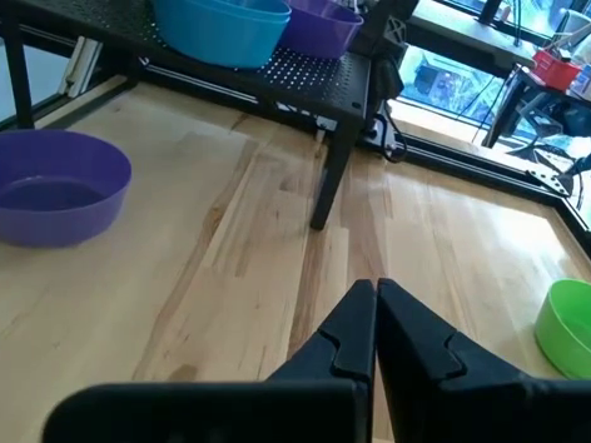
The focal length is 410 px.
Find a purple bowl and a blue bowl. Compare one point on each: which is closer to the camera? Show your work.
Purple bowl: pixel (38, 180), depth ≈ 35.5 cm
Blue bowl: pixel (224, 33), depth ≈ 32.1 cm
Comparison: 32.1 < 35.5
Answer: blue bowl
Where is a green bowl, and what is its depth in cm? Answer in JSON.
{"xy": [586, 354], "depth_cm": 34.8}
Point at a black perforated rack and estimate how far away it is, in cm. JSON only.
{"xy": [319, 85], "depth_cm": 38.3}
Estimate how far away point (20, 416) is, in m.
0.220
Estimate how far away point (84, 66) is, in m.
0.485
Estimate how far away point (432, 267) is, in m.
0.449
